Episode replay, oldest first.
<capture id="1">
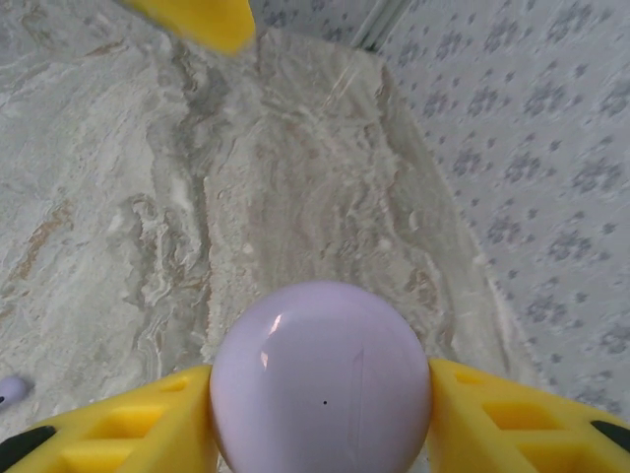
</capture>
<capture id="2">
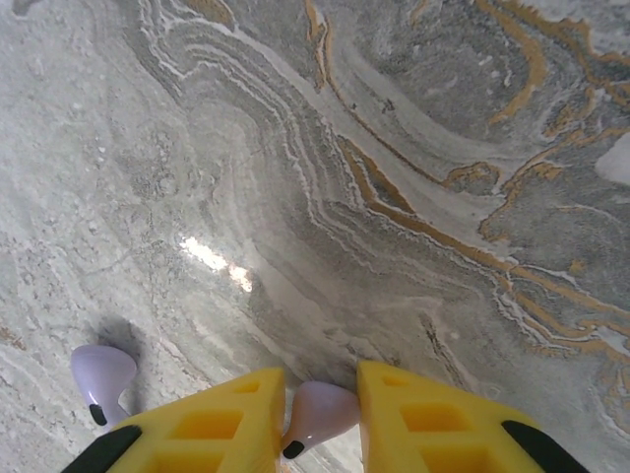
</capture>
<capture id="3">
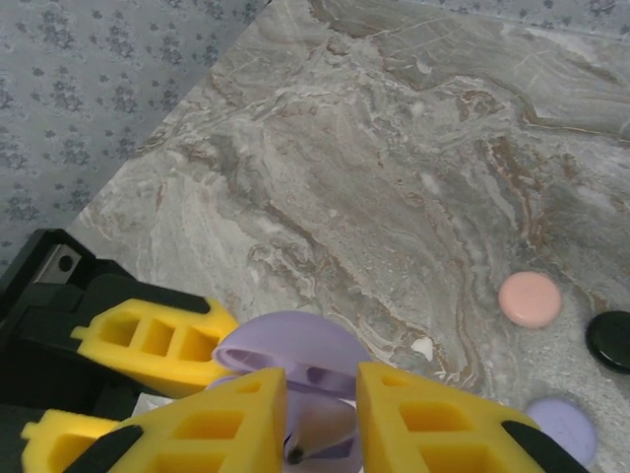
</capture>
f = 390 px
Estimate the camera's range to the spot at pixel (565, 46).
Roughly 45.3 centimeters.
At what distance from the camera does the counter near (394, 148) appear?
That's 46.4 centimeters.
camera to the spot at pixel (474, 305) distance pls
Somewhere near 36.1 centimeters.
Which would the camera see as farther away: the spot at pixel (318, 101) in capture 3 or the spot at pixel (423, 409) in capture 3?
The spot at pixel (318, 101) in capture 3 is farther.
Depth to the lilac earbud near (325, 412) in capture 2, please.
Close to 8.6 centimeters.
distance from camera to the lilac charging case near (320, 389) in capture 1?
7.6 centimeters.
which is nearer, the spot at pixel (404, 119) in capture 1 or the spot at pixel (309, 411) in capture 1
The spot at pixel (309, 411) in capture 1 is in front.
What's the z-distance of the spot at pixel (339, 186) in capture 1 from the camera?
Around 47.0 centimeters.
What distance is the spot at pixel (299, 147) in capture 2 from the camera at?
I'd say 8.1 centimeters.
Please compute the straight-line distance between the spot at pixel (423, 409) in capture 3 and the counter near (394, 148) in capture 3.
Close to 42.3 centimeters.
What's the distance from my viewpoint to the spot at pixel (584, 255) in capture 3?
It's about 35.0 centimeters away.
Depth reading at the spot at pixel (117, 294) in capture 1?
I'd estimate 29.5 centimeters.
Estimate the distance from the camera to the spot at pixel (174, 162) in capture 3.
I'd estimate 57.2 centimeters.
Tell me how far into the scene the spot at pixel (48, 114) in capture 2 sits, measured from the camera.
Its depth is about 8.9 centimeters.
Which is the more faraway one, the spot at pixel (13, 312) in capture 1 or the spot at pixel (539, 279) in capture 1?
That would be the spot at pixel (539, 279) in capture 1.
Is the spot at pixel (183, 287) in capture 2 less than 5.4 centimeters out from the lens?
No.
